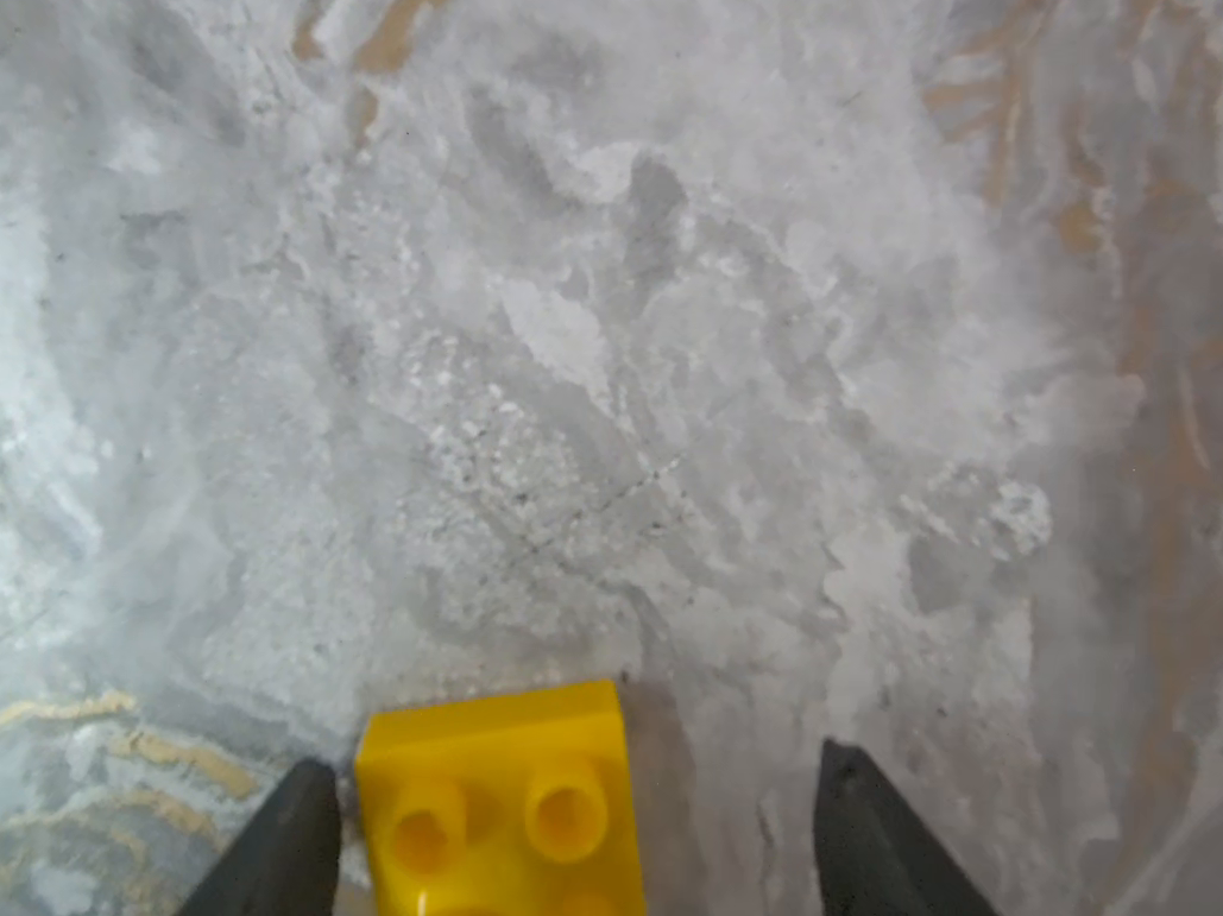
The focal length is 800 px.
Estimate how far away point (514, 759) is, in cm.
9.3
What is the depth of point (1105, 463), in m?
0.104
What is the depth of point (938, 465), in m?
0.103
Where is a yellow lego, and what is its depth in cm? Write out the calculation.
Pixel: (497, 813)
Opposite edges: (373, 878), (635, 838)
Apparent size = sqrt((635 - 373)**2 + (878 - 838)**2) = 265 px
Physical size ~ 3.1 cm
Depth = focal length * physical size / apparent size = 800 * 3.1 / 265 = 9.4 cm
